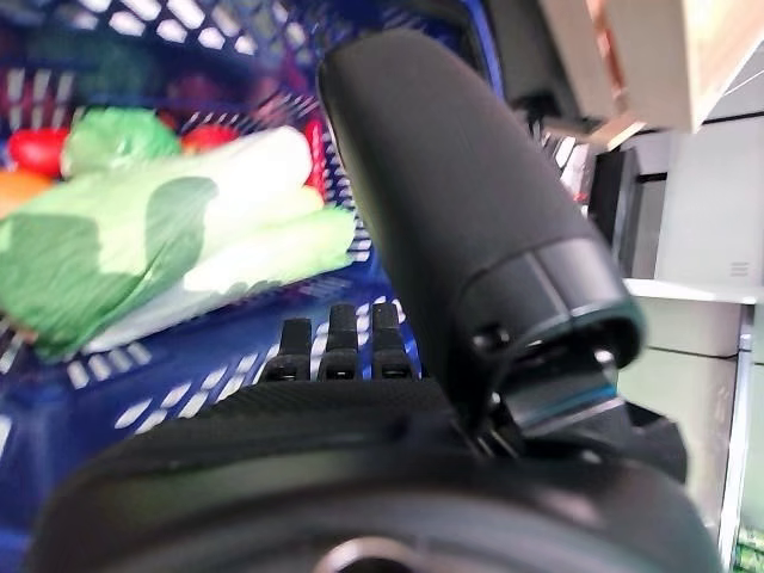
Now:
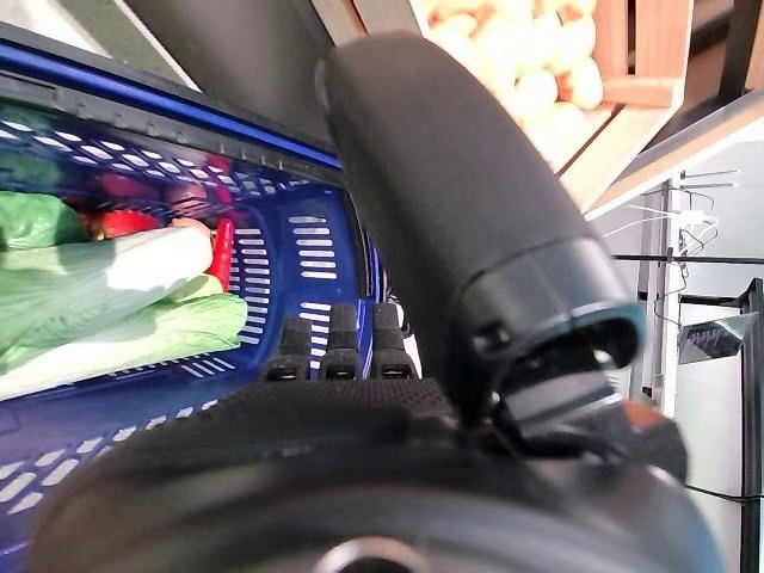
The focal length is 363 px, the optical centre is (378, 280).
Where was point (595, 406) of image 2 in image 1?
on the gripper
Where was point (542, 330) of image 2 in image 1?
on the gripper
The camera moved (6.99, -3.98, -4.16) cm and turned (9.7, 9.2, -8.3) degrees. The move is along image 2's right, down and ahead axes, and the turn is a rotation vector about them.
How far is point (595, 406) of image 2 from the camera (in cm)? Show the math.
In image 1: it moves with the camera, so can't triangulate
Depth by eye ≈ 5.7 cm
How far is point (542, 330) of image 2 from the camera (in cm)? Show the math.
In image 1: it moves with the camera, so can't triangulate
Depth by eye ≈ 5.1 cm
